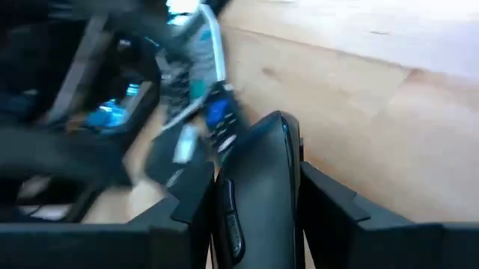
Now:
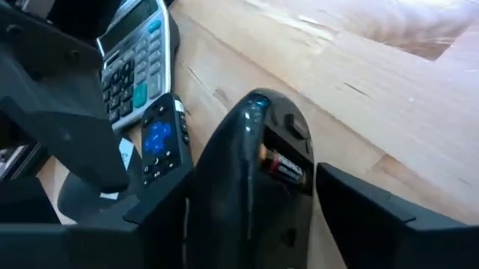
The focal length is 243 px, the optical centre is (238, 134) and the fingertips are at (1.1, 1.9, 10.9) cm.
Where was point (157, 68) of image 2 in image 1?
[211, 65]
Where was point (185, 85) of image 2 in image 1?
[235, 73]
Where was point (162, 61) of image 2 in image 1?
[214, 58]
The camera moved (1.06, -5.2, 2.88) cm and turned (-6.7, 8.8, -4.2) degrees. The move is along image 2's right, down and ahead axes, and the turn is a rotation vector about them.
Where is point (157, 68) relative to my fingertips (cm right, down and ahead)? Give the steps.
Match in image 1: (211, 65)
Lens distortion: small
With the camera's turn undone = (211, 65) rotated by (6.7, -8.8, 4.2) degrees = (177, 27)
Shift in y = 27 - 68 = -41 px
Pixels from centre = 27 - 134 = -107 px
Depth = (focal length * move down - pixels from centre * move ahead) / shift = (243 * (-5.2) - (-107) * 2.88) / (-41) = (-1263.6 - (-308.16)) / (-41) = -955.44 / (-41) = 23.3 cm
Right of the camera = (x - centre x) * depth / focal length = (157 - 238) * 23.3 / 243 = -7.8 cm
Down from the camera = (y - centre y) * depth / focal length = (68 - 134) * 23.3 / 243 = -6.3 cm
From the fingertips = (right, down, depth) - fingertips = (-7.8, -6.3, 23.3) - (1.1, 1.9, 10.9) = (-8.9, -8.2, 12.4) cm
Between the fingers? no
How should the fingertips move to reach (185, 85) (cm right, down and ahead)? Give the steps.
Match in image 1: (235, 73)
Lens distortion: small
With the camera's turn undone = (235, 73) rotated by (6.7, -8.8, 4.2) degrees = (202, 39)
Shift in y = 39 - 85 = -46 px
Pixels from centre = 39 - 134 = -95 px
Depth = (focal length * move down - pixels from centre * move ahead) / shift = (243 * (-5.2) - (-95) * 2.88) / (-46) = (-1263.6 - (-273.6)) / (-46) = -990 / (-46) = 21.5 cm
Right of the camera = (x - centre x) * depth / focal length = (185 - 238) * 21.5 / 243 = -4.7 cm
Down from the camera = (y - centre y) * depth / focal length = (85 - 134) * 21.5 / 243 = -4.3 cm
From the fingertips = (right, down, depth) - fingertips = (-4.7, -4.3, 21.5) - (1.1, 1.9, 10.9) = (-5.8, -6.2, 10.6) cm
Between the fingers? no
